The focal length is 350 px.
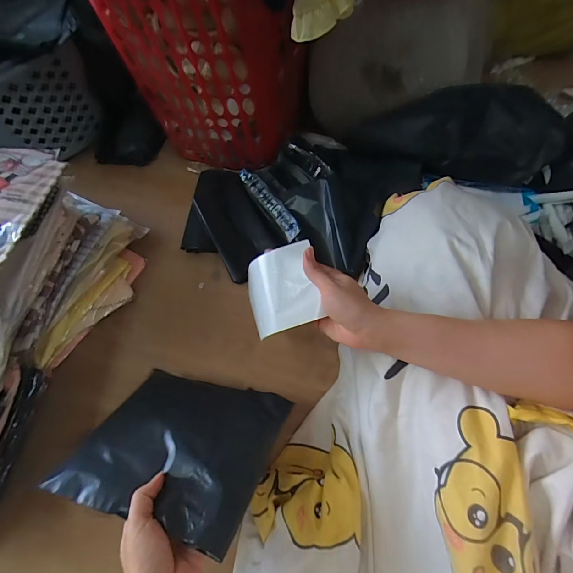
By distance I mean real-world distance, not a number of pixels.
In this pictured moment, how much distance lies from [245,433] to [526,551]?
11.39 inches

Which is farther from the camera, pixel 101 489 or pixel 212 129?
pixel 212 129

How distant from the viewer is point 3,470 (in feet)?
1.69

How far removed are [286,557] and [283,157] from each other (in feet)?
2.13

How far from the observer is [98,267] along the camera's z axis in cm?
62.6

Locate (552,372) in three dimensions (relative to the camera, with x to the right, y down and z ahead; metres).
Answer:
(0.255, 0.083, 0.338)

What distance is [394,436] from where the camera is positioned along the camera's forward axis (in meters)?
0.44

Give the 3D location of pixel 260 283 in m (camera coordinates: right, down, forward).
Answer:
(-0.034, -0.003, 0.459)

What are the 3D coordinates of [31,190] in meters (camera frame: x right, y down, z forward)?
(-0.354, -0.133, 0.489)

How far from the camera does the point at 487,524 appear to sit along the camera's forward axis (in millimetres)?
335

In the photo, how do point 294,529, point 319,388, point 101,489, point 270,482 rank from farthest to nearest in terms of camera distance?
point 319,388 > point 270,482 > point 294,529 > point 101,489

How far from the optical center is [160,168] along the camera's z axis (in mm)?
807

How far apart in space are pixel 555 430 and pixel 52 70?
3.247ft

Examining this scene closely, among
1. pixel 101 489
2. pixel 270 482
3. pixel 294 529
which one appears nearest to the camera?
pixel 101 489

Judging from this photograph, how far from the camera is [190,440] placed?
407 mm

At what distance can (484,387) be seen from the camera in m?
0.38

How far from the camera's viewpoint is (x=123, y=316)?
65.0cm

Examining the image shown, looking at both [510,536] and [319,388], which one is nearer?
[510,536]

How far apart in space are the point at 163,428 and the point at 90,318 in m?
0.31

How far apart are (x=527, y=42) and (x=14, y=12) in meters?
1.06

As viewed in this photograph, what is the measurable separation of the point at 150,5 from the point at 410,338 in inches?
22.53

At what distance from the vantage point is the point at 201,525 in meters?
0.33
